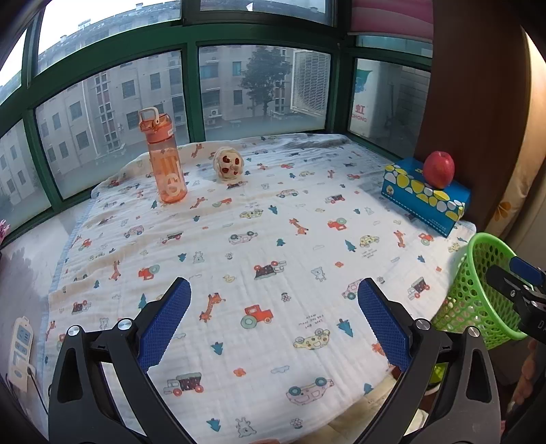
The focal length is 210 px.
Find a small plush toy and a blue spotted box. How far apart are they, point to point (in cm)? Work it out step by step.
Small plush toy: at (228, 164), depth ≈ 51.5 cm
Blue spotted box: at (439, 208), depth ≈ 36.0 cm
Difference in the image plane ≈ 49.4 cm
Depth difference = 51.5 - 36.0 = 15.5 cm
Straight-line distance = √(difference in the image plane² + depth difference²) = √(49.4² + 15.5²) = 51.8 cm
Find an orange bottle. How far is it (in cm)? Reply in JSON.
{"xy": [158, 128], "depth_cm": 36.0}
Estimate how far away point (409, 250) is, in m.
0.350
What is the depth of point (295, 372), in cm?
20.4
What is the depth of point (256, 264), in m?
0.341
